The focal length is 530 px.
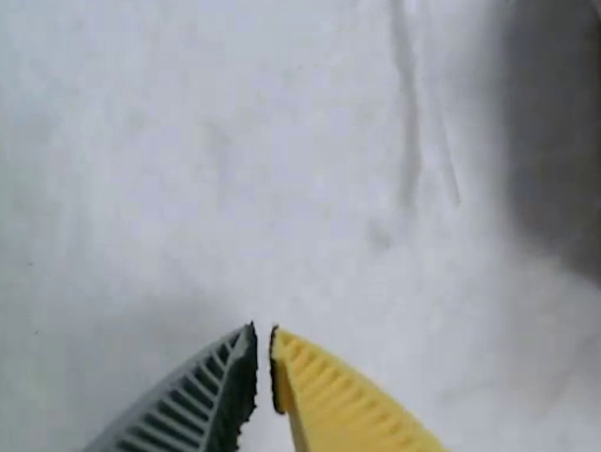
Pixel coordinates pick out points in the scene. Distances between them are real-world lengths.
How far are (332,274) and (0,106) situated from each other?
0.409ft

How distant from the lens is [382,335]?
0.15 m

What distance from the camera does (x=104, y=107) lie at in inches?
7.00

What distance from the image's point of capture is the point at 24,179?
173mm

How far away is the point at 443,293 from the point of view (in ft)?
0.52

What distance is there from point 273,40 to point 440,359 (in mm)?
116

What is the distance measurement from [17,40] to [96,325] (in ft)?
0.34

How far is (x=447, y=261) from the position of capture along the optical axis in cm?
16.0

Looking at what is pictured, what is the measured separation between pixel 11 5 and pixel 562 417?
0.730 ft

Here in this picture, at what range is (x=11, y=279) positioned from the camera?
16.4 centimetres

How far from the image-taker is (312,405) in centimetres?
10.4

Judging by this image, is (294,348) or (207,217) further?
(207,217)

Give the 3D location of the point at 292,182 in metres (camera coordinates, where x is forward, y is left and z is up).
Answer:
(0.169, 0.002, 0.014)

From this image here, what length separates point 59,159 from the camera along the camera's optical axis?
0.17 metres

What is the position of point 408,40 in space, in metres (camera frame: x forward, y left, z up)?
(0.180, -0.036, 0.062)

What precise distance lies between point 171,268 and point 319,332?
5.0 cm

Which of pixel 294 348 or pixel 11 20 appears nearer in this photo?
pixel 294 348

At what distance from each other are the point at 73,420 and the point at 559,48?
190mm

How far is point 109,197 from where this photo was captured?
0.557ft

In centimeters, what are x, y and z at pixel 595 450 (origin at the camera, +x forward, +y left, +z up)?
(14.4, -8.0, -6.1)
